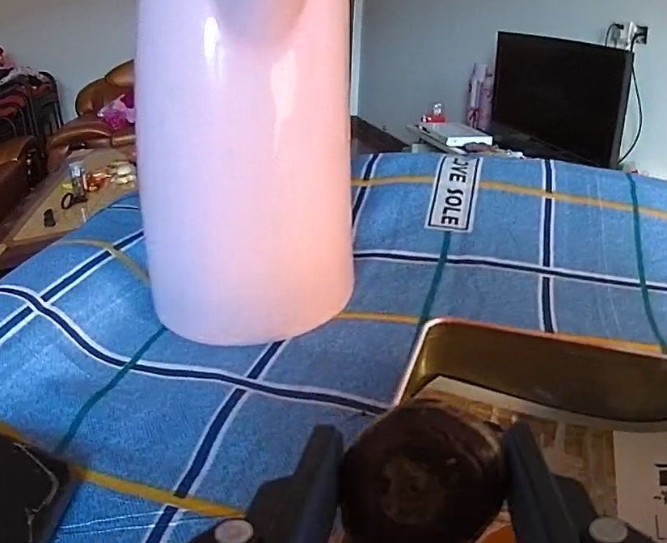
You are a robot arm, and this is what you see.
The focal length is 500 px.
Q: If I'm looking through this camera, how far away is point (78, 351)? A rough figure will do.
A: Around 0.26 metres.
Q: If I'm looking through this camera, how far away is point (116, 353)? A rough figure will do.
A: Around 0.28 metres.
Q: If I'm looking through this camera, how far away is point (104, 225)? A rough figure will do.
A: Around 0.37 metres.
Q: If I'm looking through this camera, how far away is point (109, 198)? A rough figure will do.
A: Around 1.57 metres.
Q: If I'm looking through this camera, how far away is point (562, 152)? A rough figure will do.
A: Around 1.69 metres.
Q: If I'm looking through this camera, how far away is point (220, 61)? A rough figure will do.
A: Around 0.22 metres.
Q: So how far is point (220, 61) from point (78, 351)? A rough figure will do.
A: Around 0.18 metres.
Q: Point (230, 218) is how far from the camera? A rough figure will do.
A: Around 0.26 metres.
